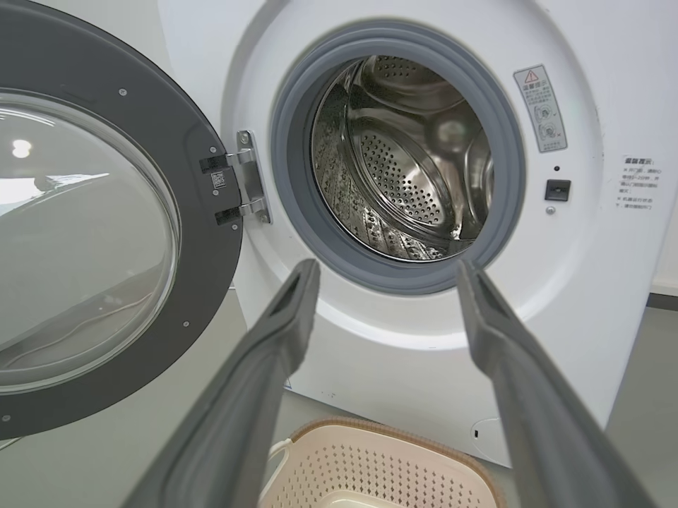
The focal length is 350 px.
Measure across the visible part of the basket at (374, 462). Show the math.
Real size ≈ 26.8 cm
Edges: (280, 462), (478, 462)
Apparent size = 478 - 280 = 198 px
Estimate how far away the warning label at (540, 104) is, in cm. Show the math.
Real size ≈ 8.1 cm
Edges: (528, 68), (556, 149)
Apparent size = √((556 - 528)² + (149 - 68)²) = 86 px
Distance = focal length · real size / apparent size = 350 · 8.1 / 86 = 33.0 cm
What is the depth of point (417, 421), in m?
0.589
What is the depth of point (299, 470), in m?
0.503
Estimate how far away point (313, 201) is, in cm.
55.0
